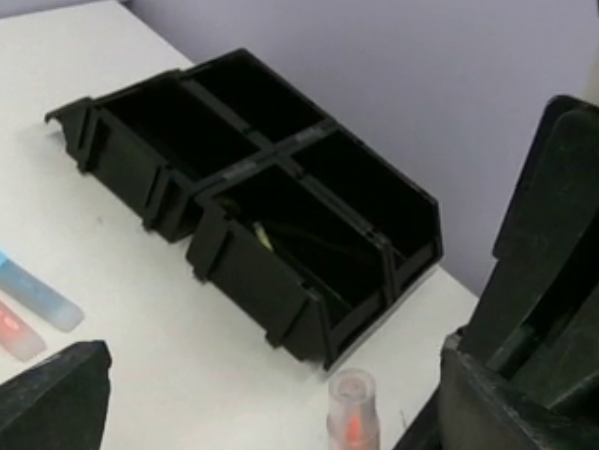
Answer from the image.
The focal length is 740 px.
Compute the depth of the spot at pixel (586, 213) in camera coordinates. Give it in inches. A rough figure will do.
~7 inches

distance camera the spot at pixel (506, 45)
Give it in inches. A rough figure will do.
~30 inches

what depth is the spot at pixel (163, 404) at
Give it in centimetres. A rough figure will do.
~56 centimetres

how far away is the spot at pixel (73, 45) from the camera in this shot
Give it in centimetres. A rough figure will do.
~85 centimetres

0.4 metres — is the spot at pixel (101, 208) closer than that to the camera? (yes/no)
No

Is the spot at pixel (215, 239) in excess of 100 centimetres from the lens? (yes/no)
No

